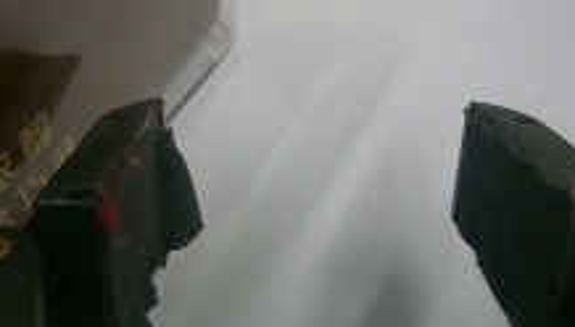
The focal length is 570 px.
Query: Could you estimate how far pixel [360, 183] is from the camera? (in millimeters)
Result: Approx. 133 millimeters
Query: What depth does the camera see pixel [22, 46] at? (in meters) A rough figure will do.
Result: Approx. 0.08 meters
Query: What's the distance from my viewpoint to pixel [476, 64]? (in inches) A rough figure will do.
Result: Approx. 6 inches
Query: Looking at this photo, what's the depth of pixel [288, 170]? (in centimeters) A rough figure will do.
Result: Approx. 13 centimeters
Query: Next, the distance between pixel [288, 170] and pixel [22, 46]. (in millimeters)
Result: Approx. 67 millimeters
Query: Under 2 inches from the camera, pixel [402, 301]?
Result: No
